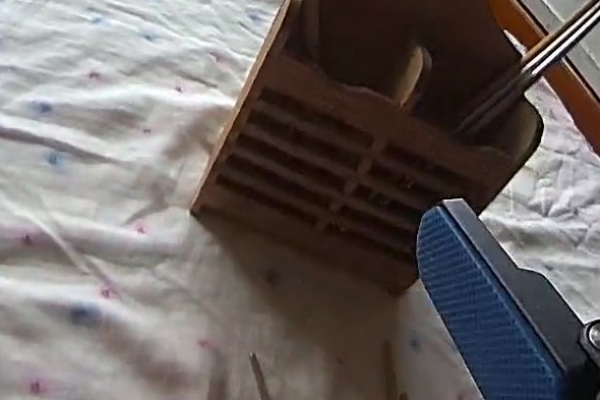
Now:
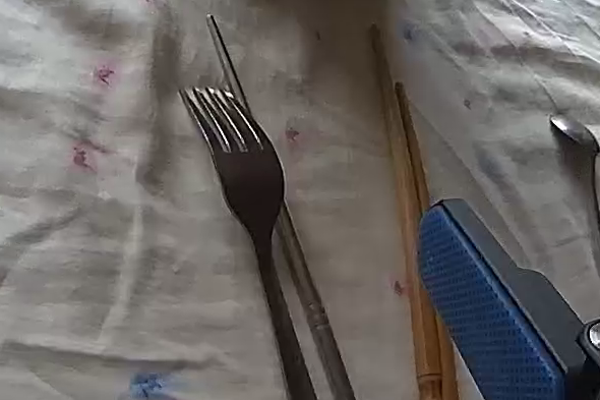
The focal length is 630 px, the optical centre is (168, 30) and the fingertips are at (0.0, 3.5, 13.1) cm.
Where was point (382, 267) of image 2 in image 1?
out of view
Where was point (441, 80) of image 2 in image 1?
[439, 382]
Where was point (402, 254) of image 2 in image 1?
out of view
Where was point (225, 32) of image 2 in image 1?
[264, 367]
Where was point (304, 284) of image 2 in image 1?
out of view
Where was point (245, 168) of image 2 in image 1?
out of view
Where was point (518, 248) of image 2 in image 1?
out of view
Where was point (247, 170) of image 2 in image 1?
out of view
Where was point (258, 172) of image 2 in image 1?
out of view
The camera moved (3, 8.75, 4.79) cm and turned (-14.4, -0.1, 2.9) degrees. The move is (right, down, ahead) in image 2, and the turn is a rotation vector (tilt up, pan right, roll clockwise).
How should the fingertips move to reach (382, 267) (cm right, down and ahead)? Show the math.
Match in image 1: out of view, so can't triangulate
Estimated depth: about 20.0 cm
Right of the camera: about 7.5 cm
Down from the camera: about 8.3 cm
Offset = (right, down, depth) - fingertips = (7.5, 8.3, 20.0) - (0.0, 3.5, 13.1) = (7.5, 4.8, 6.9) cm
Between the fingers? no
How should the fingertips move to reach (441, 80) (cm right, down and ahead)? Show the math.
Match in image 1: (439, 382)
Lens distortion: too large to triangulate
Estimated depth: about 27.7 cm
Right of the camera: about 12.9 cm
Down from the camera: about 2.4 cm
Offset = (right, down, depth) - fingertips = (12.9, 2.4, 27.7) - (0.0, 3.5, 13.1) = (12.9, -1.1, 14.6) cm
Between the fingers? no
